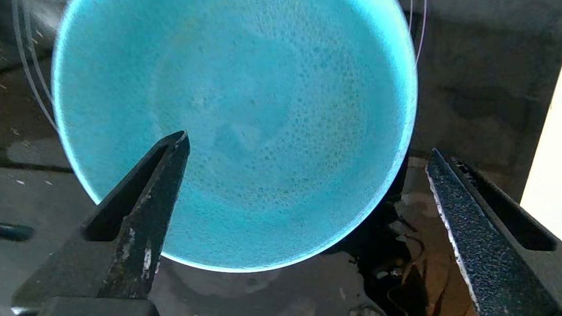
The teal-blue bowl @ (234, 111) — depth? Estimated at 15.1 centimeters.
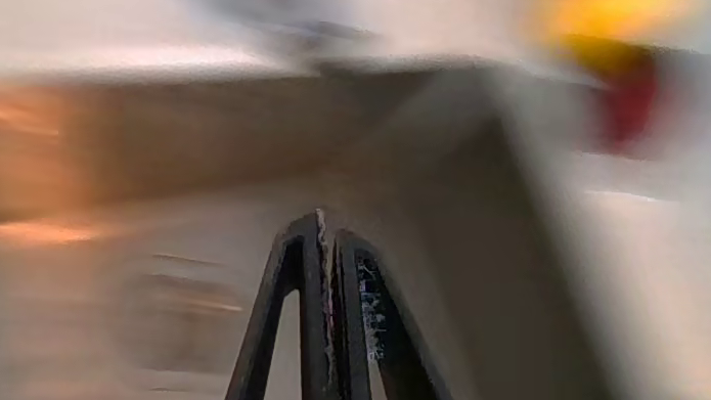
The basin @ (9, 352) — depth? Estimated at 44.6 centimeters.
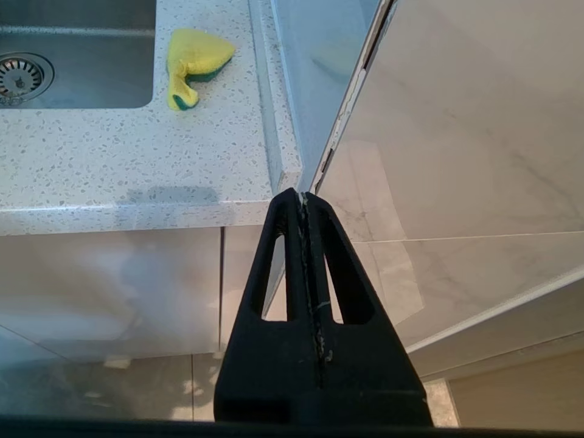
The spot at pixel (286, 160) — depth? Estimated at 27.6 centimeters.
